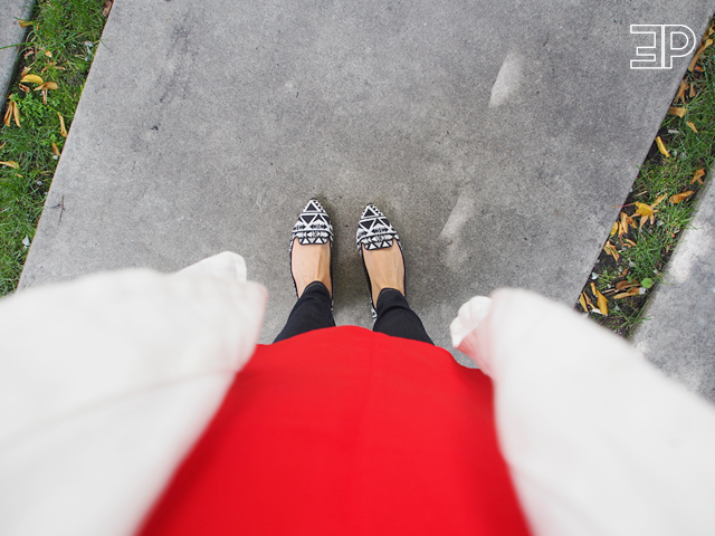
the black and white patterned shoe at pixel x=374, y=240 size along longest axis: 24.0 cm.
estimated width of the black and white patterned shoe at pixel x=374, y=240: 9.2 cm.
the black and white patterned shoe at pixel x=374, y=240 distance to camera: 86.3 cm.
